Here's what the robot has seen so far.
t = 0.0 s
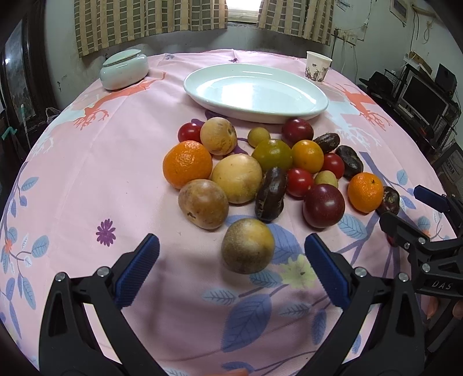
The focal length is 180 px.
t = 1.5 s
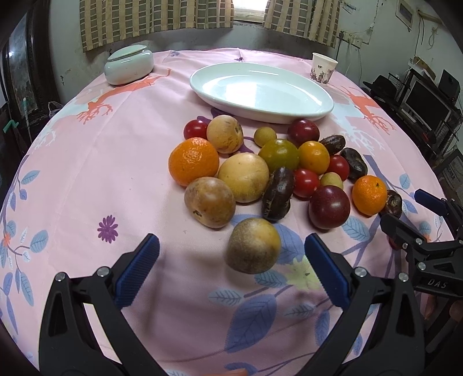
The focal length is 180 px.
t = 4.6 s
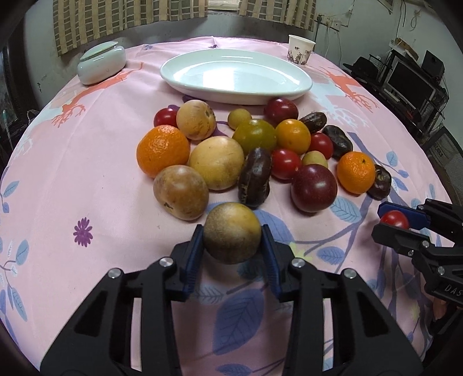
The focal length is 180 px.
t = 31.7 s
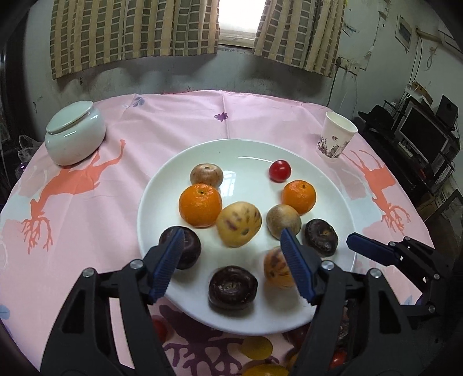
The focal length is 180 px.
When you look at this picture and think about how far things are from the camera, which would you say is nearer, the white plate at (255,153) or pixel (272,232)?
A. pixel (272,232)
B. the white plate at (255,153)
A.
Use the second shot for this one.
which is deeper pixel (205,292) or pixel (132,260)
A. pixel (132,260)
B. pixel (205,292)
B.
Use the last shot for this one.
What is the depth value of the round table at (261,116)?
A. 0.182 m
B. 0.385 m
B.
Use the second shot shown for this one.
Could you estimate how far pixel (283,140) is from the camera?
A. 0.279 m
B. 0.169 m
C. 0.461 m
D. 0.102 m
B.
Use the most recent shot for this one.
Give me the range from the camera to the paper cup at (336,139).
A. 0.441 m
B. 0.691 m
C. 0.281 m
C.
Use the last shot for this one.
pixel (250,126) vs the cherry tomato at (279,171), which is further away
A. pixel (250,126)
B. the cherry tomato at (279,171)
A.
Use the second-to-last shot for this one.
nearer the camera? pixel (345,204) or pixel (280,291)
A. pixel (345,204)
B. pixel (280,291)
B.
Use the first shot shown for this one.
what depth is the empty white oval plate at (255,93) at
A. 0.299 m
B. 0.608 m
A.
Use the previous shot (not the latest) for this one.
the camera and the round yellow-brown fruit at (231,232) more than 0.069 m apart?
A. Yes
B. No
A.
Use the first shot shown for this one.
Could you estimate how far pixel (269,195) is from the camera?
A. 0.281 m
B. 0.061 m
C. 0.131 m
C.
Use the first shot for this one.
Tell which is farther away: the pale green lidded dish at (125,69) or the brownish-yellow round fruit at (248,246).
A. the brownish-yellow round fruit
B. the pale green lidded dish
B.
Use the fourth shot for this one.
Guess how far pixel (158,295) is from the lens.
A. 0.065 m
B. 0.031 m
A.
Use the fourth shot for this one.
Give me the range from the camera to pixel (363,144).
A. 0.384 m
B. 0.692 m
A.
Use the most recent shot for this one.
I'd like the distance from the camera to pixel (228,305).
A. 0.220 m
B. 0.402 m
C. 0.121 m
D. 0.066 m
C.
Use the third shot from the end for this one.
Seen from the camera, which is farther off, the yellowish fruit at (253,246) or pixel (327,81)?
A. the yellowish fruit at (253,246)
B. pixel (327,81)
B.
